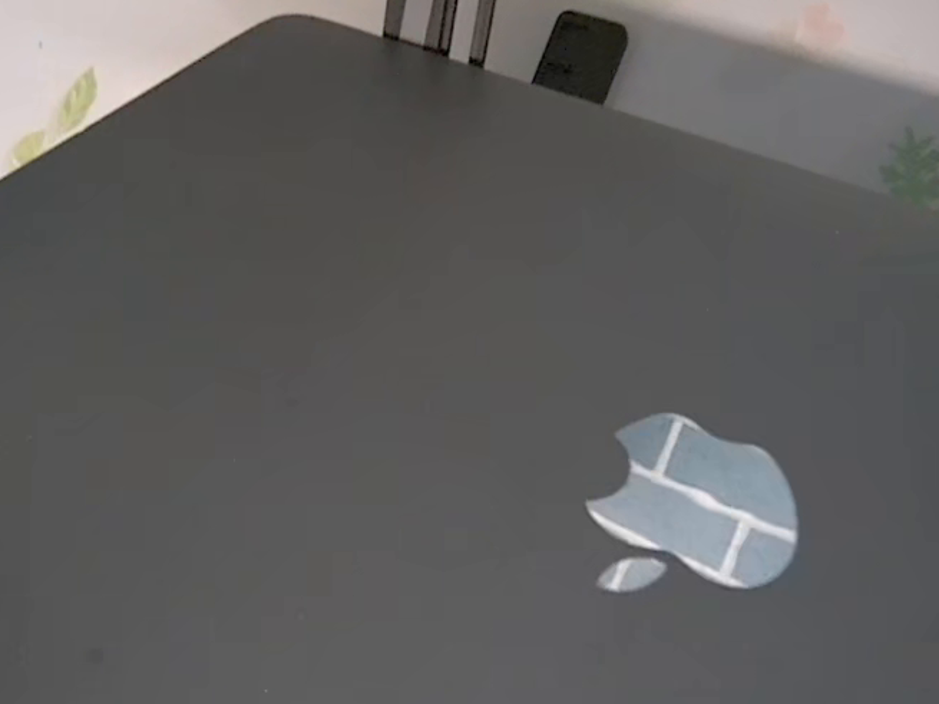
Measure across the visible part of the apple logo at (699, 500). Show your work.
Actual size ≈ 3.3 cm
Edges: (588, 504), (793, 498)
Size in pixels = √((793 - 588)² + (504 - 498)²) = 205 px
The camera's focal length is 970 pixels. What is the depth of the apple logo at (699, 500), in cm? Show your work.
Distance from the camera = focal length × actual size / size in pixels = 970 × 3.3 / 205 = 15.6 cm
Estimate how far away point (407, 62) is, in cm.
26.0
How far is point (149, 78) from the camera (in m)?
0.446
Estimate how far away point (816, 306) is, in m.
0.190
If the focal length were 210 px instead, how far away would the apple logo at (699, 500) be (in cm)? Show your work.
Distance from the camera = focal length × actual size / size in pixels = 210 × 3.3 / 205 = 3.4 cm
